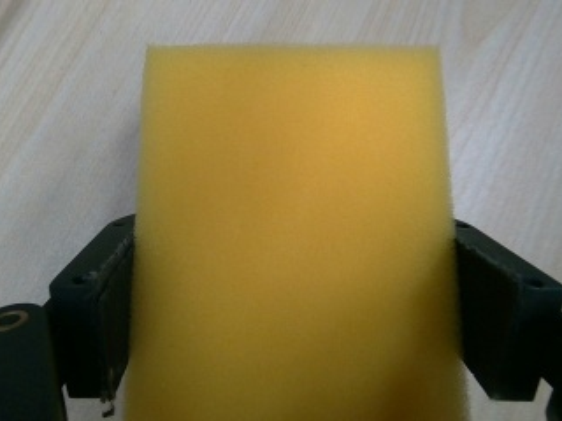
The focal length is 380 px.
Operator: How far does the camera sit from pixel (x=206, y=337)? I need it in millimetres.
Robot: 73 millimetres.
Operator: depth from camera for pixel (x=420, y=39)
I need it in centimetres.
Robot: 13.6 centimetres.
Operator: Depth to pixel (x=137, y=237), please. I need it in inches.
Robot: 3.1 inches.
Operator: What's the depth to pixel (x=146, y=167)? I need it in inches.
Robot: 3.1 inches.
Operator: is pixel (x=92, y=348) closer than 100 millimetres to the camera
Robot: Yep.
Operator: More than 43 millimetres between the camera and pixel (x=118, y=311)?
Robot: Yep.
